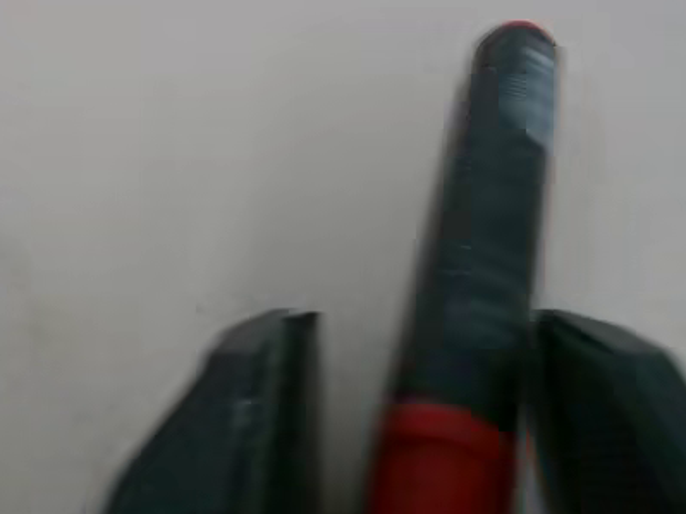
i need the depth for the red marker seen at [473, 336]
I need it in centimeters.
8.7 centimeters.
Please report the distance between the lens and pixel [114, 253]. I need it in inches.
4.6 inches.
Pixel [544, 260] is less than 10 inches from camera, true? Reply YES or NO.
YES.
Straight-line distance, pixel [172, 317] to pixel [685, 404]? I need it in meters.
0.074 meters.
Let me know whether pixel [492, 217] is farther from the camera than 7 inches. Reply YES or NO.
NO.
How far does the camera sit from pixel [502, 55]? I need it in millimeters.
120 millimeters.
